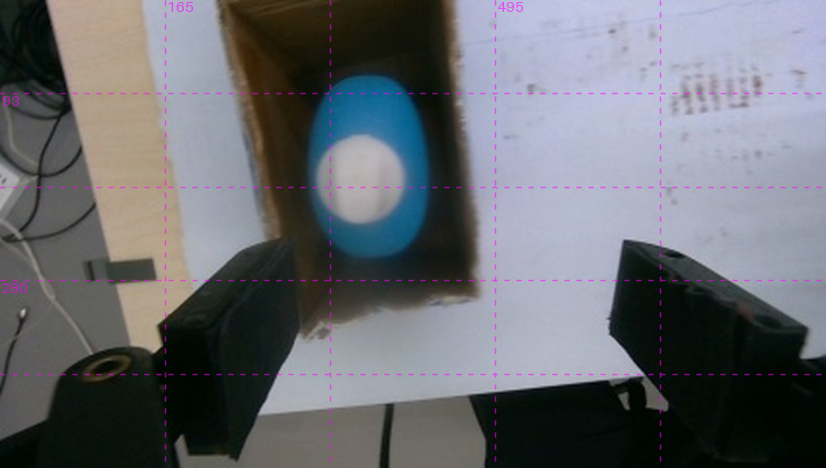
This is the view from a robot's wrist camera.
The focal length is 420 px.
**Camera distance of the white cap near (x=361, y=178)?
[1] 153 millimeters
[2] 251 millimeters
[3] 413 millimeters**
1

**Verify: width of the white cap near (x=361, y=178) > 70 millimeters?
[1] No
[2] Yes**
1

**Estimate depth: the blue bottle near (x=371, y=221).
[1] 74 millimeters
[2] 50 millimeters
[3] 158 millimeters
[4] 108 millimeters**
3

